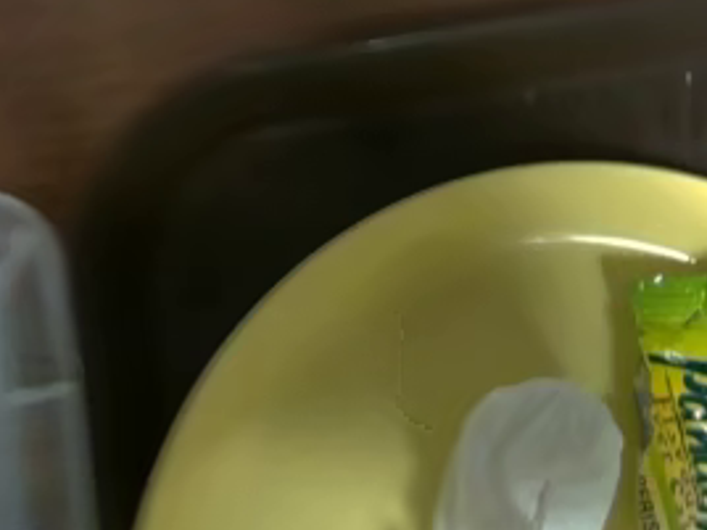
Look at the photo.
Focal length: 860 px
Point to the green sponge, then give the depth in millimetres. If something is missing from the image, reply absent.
absent
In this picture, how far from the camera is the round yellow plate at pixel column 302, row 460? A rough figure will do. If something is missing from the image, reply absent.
182 mm
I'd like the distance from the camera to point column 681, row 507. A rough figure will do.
175 mm
